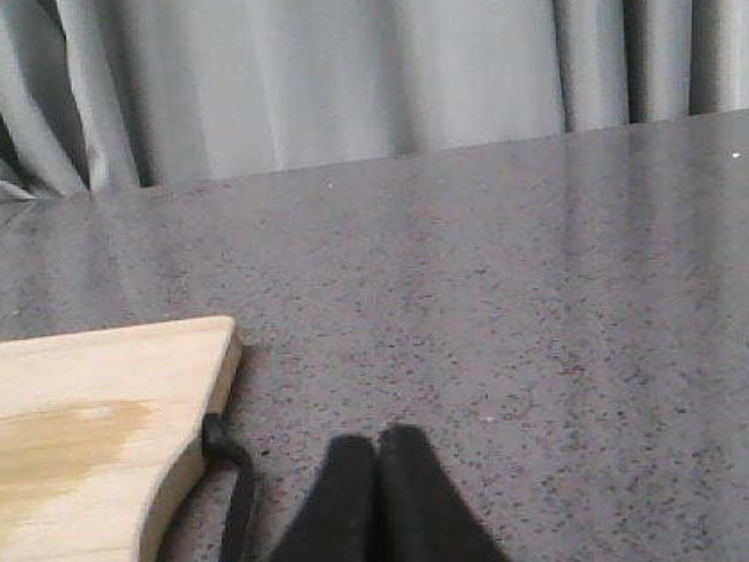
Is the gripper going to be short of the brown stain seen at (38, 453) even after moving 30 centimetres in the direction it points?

no

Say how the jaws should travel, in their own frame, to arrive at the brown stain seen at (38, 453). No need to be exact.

left: 12 centimetres, down: 10 centimetres, forward: 16 centimetres

